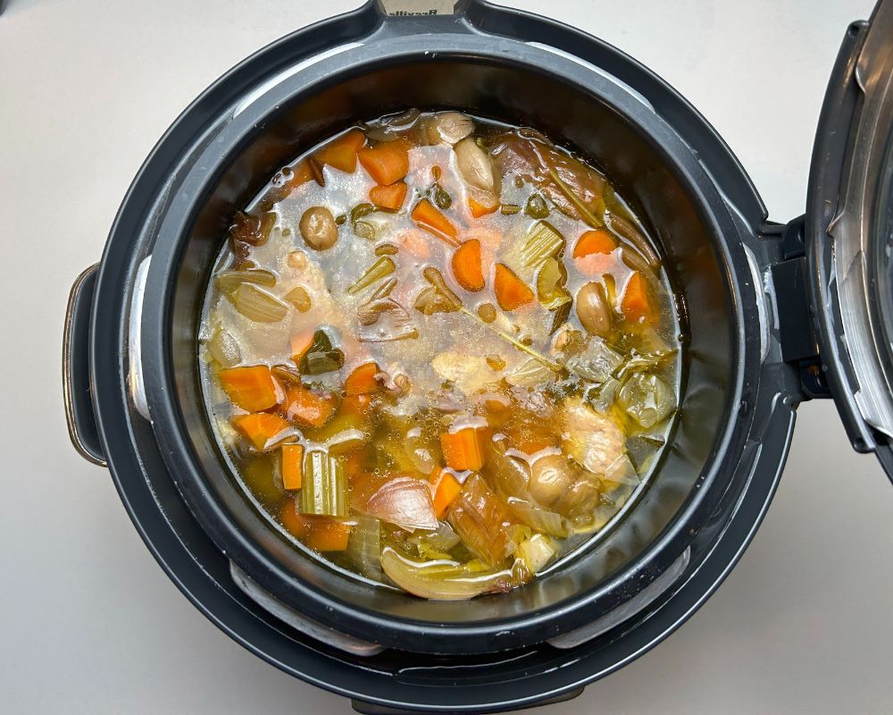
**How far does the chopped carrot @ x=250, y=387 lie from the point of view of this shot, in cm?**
43

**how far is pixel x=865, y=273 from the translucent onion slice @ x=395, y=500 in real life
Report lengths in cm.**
21

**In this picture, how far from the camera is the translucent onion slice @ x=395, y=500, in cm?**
42

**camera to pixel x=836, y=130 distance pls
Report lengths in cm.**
35

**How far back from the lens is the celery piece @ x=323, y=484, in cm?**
42

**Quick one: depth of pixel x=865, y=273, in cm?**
35

